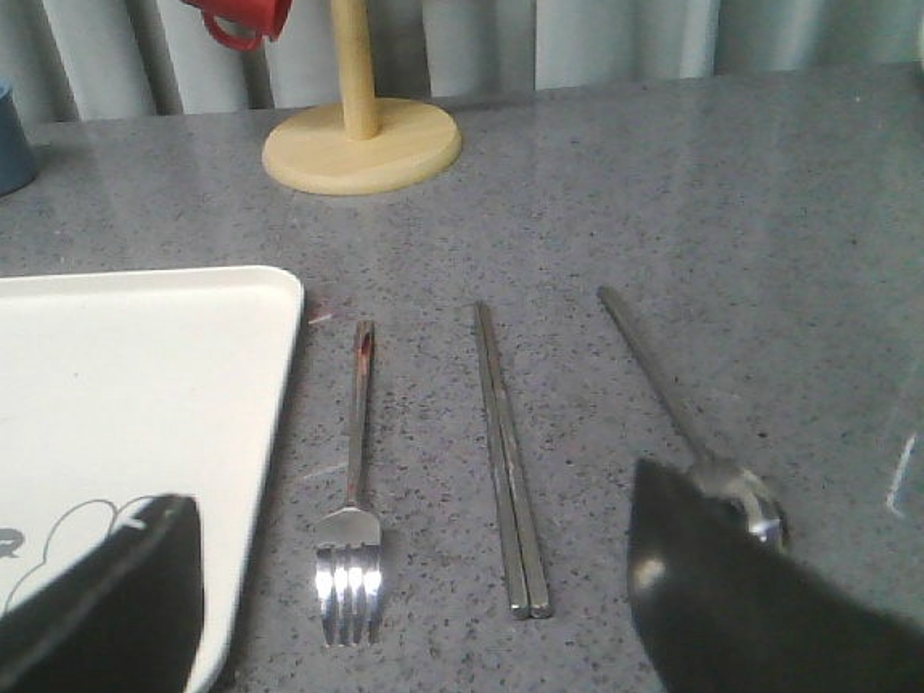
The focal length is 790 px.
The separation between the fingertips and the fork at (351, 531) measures 18.8 cm.
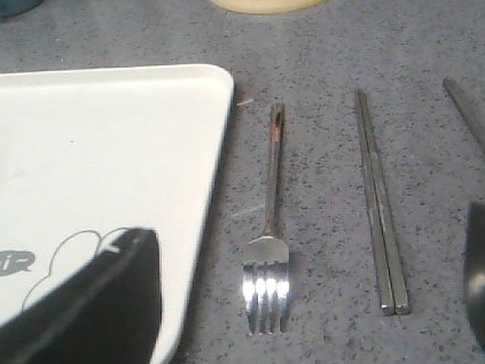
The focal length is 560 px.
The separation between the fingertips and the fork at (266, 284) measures 18.6 cm.
